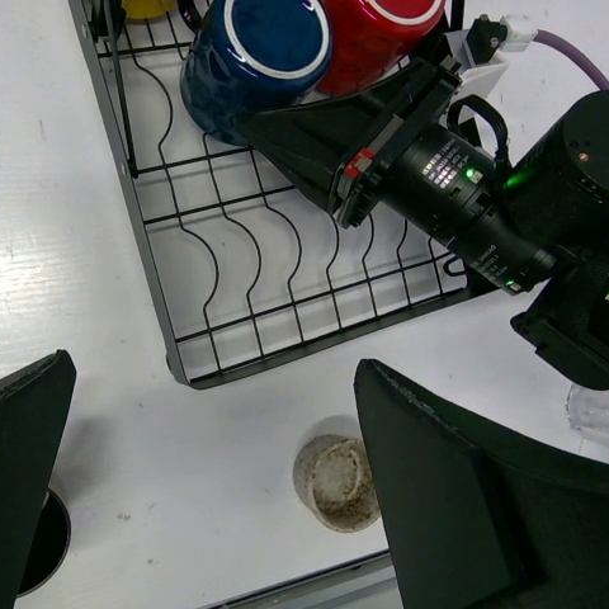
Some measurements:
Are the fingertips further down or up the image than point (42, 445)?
The fingertips are further up in the image.
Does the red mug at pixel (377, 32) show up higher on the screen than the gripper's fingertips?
Yes.
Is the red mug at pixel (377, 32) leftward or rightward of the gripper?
The red mug at pixel (377, 32)? right.
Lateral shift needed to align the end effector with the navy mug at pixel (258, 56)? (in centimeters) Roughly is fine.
2 cm to the right.
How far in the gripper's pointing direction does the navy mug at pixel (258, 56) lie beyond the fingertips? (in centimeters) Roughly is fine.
Around 23 cm forward.
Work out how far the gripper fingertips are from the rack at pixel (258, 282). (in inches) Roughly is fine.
Approximately 10 in.
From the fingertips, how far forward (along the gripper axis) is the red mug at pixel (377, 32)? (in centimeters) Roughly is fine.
28 cm or so.
